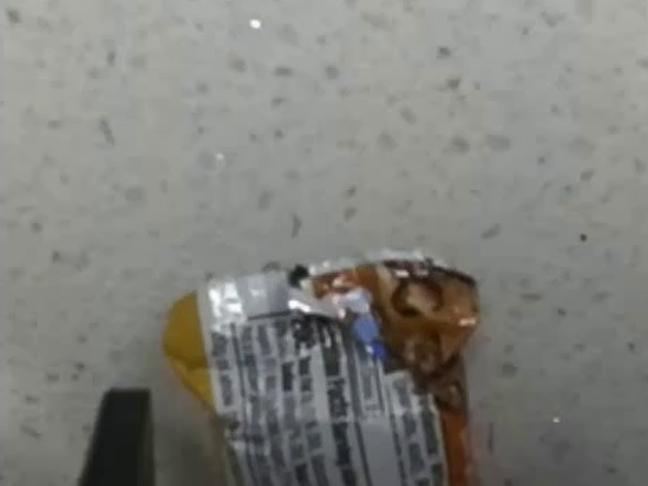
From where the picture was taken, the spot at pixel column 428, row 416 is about 0.161 m away.
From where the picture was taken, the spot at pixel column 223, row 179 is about 0.169 m away.
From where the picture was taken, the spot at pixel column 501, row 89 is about 0.163 m away.
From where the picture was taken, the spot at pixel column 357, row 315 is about 0.166 m away.
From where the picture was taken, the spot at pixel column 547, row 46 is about 0.161 m away.
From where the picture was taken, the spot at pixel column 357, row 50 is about 0.161 m away.
